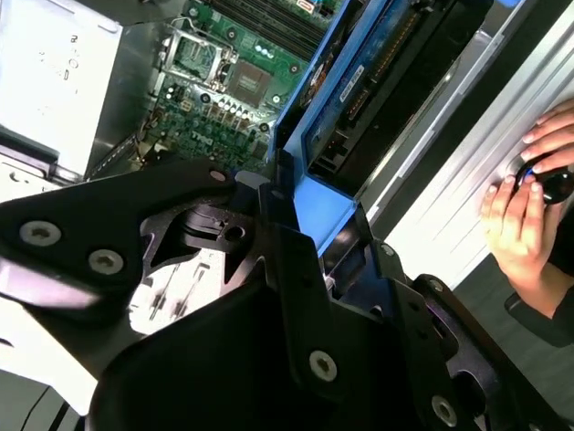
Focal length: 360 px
1. Straight-line distance, pixel 419,319 to pixel 44,171?
[A] 16.4 centimeters
[B] 31.1 centimeters
[B] 31.1 centimeters
2. Which one's nearer, pixel 255,382 or pixel 419,319?
[A] pixel 419,319
[B] pixel 255,382
[B] pixel 255,382
3. How far is pixel 541,213 away from pixel 255,382?
[A] 24.8 centimeters
[B] 49.1 centimeters
[C] 191.9 centimeters
[D] 97.1 centimeters
[B] 49.1 centimeters
4. Could you estimate how far pixel 284,30 is from the camera?
[A] 74.6 centimeters
[B] 149.6 centimeters
[C] 37.2 centimeters
[D] 18.5 centimeters
[C] 37.2 centimeters
5. depth from camera for pixel 44,171
[A] 18.6 centimeters
[B] 29.0 centimeters
[B] 29.0 centimeters
6. How far off is pixel 410,219 from whoever took this picture?
[A] 11.3 centimeters
[B] 24.2 centimeters
[C] 51.8 centimeters
[C] 51.8 centimeters
